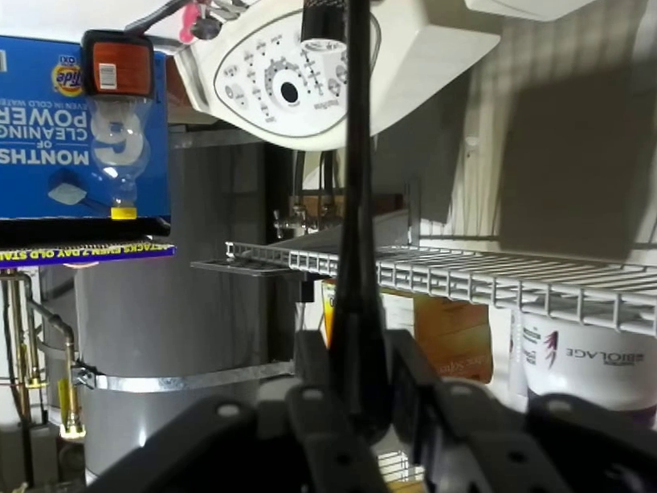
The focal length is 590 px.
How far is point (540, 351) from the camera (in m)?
0.438
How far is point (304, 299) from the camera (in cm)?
79.2
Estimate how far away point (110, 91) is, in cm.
76.8
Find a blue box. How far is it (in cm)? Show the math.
Location: (38, 189)
Edge pixels: (62, 42), (62, 247)
Size in pixels = 247 − 42 = 205 px
Real size ≈ 27.3 cm
Distance = focal length × real size ÷ size in pixels = 590 × 27.3 ÷ 205 = 78.6 cm
